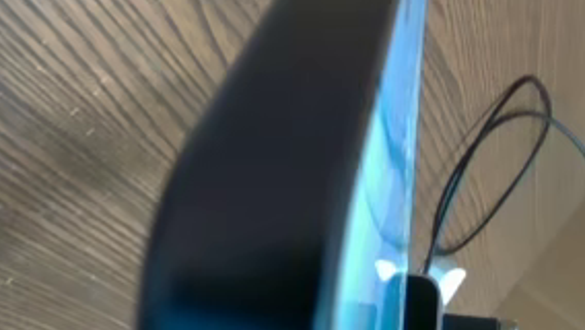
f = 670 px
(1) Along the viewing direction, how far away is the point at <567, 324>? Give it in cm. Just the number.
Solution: 96.0
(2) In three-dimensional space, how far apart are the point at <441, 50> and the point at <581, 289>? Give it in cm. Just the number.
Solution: 69.0
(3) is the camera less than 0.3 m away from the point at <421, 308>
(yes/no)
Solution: yes
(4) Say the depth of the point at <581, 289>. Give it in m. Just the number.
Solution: 0.974
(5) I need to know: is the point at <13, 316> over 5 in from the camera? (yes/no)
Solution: yes
